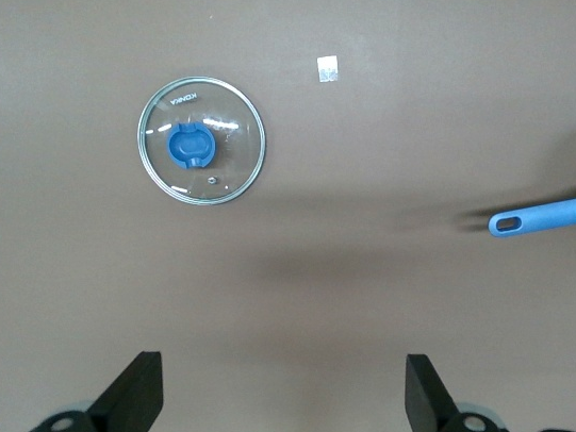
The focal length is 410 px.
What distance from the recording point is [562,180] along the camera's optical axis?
20.67 inches

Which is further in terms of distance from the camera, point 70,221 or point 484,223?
point 70,221

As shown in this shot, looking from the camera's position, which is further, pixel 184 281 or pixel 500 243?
pixel 184 281

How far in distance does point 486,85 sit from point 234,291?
441mm

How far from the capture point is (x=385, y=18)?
501 millimetres

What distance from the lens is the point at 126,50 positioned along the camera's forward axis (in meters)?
0.541

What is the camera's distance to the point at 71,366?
66.1 cm

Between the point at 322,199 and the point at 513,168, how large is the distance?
10.18 inches

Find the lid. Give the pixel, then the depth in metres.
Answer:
[202,139], 0.508 metres

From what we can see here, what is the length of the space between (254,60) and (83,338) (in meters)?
0.486

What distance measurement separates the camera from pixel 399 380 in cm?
61.4

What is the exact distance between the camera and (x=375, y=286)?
0.584m

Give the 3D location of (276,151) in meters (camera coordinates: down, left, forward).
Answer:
(-0.087, 0.015, 0.554)

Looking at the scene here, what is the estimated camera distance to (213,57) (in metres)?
0.533

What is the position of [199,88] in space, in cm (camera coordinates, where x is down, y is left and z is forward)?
(-16.6, 11.5, 54.1)

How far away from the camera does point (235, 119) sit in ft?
1.791

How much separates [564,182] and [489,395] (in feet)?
1.088
